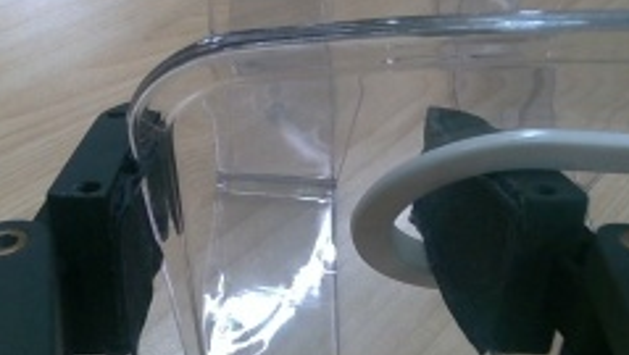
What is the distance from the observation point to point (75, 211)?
0.248 feet

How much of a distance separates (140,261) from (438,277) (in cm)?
5.3

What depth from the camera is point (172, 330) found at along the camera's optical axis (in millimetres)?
188

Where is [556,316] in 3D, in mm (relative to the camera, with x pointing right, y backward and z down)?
(34, -85, 20)

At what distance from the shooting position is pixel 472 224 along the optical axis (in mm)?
93

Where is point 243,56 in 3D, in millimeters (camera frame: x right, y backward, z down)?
(-11, -84, -18)

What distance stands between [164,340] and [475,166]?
133mm

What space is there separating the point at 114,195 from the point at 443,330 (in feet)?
0.48

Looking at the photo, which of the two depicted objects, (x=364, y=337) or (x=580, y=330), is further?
(x=364, y=337)

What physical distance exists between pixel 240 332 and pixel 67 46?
0.526ft

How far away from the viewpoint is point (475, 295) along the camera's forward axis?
0.305 feet

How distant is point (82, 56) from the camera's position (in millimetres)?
253

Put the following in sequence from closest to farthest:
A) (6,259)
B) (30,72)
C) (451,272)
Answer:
(6,259), (451,272), (30,72)

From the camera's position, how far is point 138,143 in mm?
89

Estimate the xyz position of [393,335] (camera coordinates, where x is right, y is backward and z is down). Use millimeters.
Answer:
(25, -195, 52)

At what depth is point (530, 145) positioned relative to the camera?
0.09 m

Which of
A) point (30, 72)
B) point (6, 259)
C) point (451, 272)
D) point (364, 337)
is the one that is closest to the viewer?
point (6, 259)

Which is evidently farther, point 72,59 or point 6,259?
point 72,59

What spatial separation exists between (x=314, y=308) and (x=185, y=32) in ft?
0.48

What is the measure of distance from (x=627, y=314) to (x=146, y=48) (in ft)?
0.78

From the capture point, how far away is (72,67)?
249 mm

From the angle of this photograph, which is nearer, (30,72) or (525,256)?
(525,256)

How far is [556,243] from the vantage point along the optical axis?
0.08m
